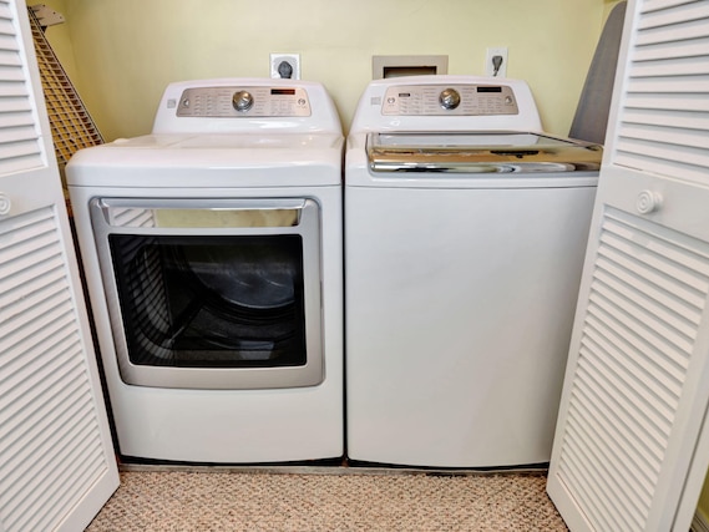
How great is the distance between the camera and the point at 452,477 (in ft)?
4.16

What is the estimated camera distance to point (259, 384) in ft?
3.77

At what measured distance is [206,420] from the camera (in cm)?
120

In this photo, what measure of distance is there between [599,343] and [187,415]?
3.19 feet

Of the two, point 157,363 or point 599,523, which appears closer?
point 599,523

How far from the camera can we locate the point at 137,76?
5.40 feet

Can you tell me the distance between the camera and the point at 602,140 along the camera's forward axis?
143 centimetres

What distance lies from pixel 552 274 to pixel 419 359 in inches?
14.0

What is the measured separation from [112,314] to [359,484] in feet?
2.48

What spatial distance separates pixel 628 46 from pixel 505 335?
0.62m

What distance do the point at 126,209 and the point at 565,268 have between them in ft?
3.15

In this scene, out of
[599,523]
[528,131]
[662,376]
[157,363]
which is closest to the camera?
[662,376]

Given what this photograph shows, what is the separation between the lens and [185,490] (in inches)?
48.3

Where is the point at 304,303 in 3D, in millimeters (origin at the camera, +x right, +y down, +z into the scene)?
(-114, 86, 1083)

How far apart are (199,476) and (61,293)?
0.62 m

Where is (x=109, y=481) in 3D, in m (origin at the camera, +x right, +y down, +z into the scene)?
(-0.61, 0.54, 1.17)

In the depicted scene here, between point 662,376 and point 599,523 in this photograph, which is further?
point 599,523

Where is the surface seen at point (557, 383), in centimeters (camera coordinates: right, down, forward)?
(50, 29, 116)

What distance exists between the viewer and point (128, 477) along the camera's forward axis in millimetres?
1258

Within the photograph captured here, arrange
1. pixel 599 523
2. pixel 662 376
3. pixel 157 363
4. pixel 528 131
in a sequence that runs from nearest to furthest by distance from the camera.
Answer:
pixel 662 376
pixel 599 523
pixel 157 363
pixel 528 131

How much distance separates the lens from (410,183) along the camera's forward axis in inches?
38.5

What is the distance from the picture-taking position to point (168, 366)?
115 cm

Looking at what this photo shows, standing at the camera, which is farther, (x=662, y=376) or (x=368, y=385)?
(x=368, y=385)
